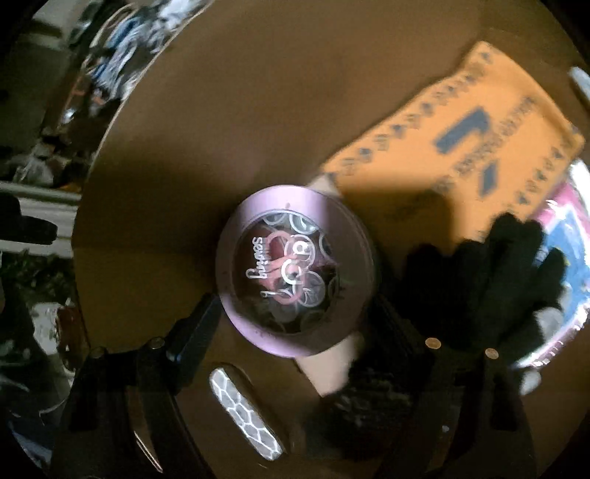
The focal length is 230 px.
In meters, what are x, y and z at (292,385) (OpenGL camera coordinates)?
(-0.001, -0.122, -0.160)

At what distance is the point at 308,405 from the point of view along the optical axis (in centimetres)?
15.2

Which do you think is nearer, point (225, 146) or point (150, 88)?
point (150, 88)

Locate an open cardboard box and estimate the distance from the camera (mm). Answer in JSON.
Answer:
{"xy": [229, 121], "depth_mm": 102}

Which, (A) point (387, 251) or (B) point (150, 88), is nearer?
(B) point (150, 88)

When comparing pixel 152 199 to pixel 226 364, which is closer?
pixel 152 199

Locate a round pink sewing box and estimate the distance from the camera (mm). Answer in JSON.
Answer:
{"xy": [297, 273], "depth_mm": 135}

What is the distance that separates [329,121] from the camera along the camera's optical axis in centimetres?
13.7

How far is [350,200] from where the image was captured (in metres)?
0.16

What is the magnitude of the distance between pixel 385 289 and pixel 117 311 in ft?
0.56

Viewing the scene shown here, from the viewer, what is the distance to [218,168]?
123 mm

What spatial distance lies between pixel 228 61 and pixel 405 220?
13.9 cm

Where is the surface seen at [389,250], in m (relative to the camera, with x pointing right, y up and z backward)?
(0.065, -0.009, -0.145)

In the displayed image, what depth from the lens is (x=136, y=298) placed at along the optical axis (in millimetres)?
111

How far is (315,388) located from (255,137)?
203mm

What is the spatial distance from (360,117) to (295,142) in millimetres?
56

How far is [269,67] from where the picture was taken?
0.280 feet

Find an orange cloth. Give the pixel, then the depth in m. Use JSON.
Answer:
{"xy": [460, 147], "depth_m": 0.124}

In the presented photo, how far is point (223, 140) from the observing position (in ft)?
0.36

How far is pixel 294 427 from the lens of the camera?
0.13 meters
